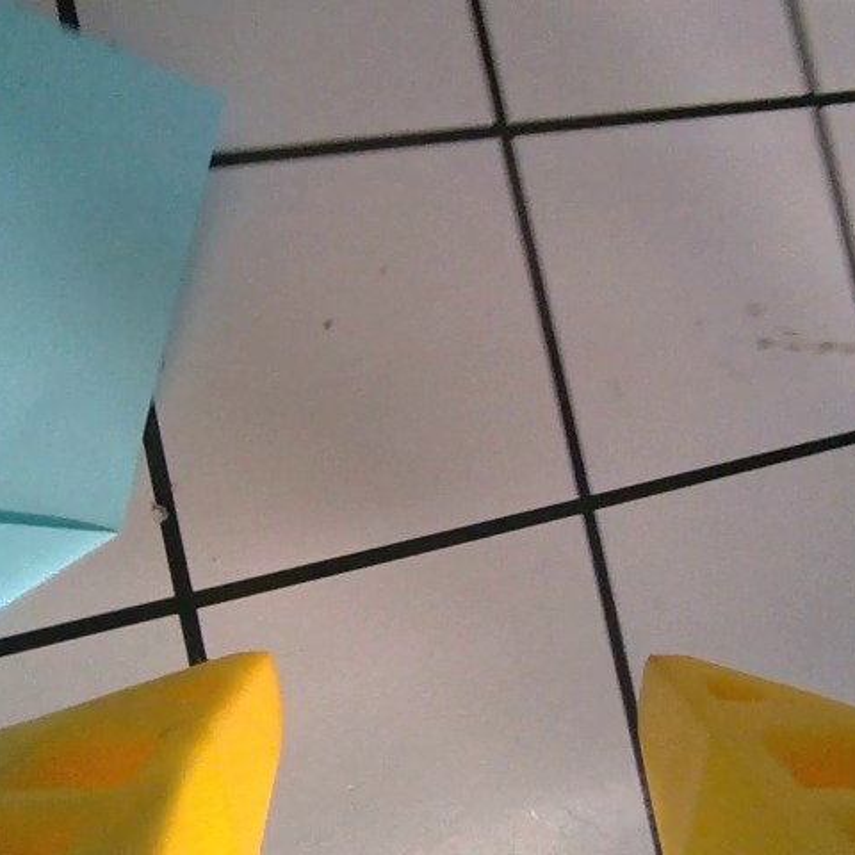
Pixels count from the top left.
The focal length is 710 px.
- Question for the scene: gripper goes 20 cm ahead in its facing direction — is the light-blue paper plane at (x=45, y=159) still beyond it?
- nope
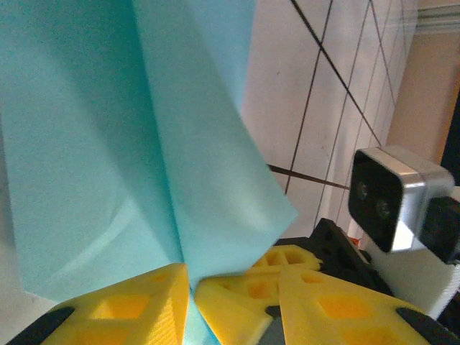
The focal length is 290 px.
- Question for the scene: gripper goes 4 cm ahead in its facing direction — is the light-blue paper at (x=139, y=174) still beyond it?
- nope
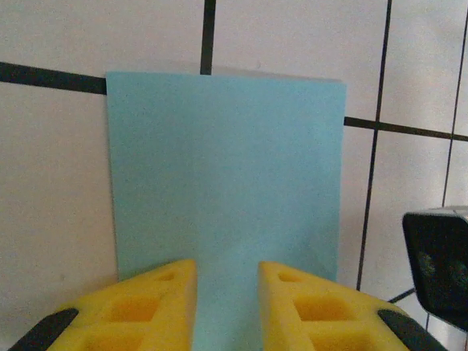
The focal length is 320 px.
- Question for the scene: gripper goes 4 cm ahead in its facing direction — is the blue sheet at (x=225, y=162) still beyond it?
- nope
